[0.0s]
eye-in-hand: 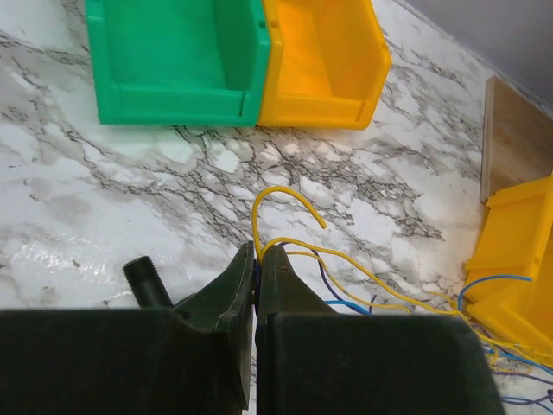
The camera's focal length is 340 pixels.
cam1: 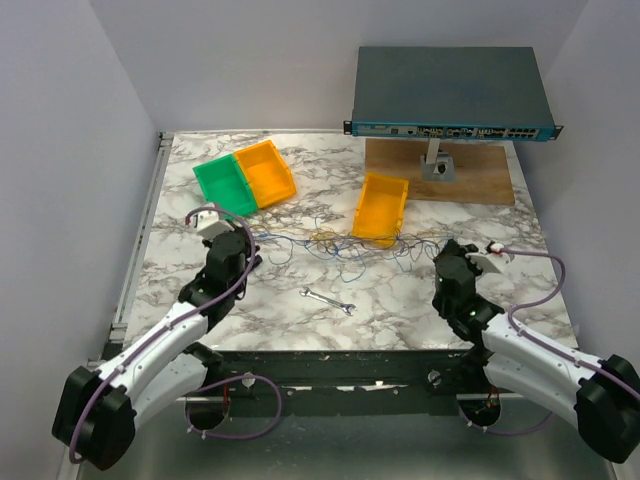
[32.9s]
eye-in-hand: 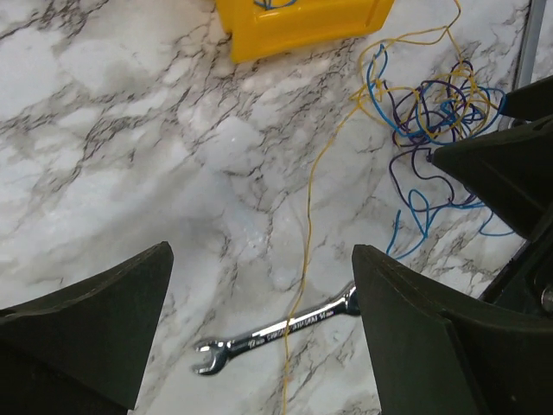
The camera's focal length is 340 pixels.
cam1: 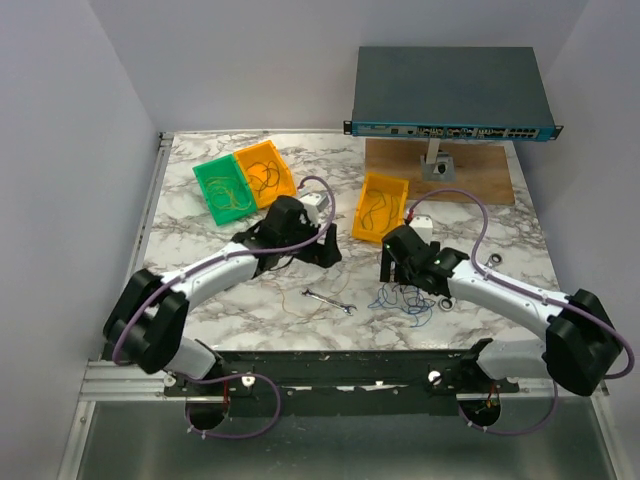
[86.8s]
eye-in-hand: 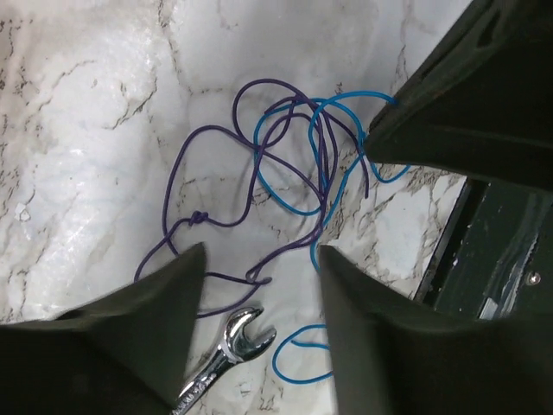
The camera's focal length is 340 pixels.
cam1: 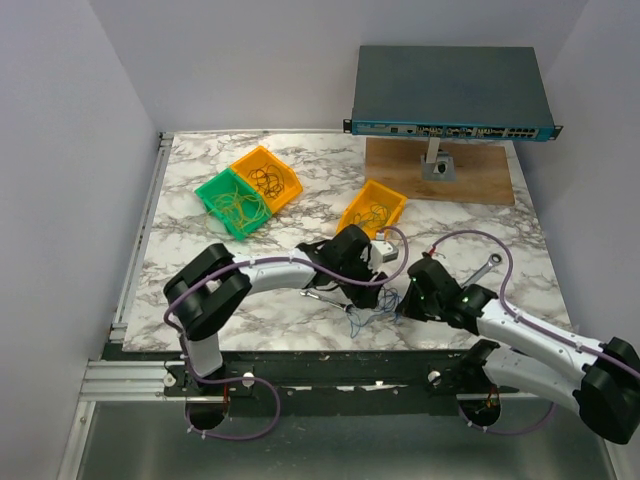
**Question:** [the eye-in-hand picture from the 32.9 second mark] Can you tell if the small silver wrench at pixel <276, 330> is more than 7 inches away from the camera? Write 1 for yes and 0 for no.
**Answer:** 1

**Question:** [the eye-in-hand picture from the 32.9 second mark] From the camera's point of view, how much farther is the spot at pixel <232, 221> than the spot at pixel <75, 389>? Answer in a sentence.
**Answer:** With the spot at pixel <75, 389> set to zero depth, the spot at pixel <232, 221> sits at 6.2 inches.

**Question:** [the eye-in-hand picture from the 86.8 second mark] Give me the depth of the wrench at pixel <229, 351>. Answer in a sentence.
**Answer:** As far as I can tell, the wrench at pixel <229, 351> is 7.0 inches from the camera.

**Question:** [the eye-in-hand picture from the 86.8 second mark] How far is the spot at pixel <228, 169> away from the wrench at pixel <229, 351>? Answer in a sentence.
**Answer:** distance from the spot at pixel <228, 169> to the wrench at pixel <229, 351> is roughly 3.7 inches

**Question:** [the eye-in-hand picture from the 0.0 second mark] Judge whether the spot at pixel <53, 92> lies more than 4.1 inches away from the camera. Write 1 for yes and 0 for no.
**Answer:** 1

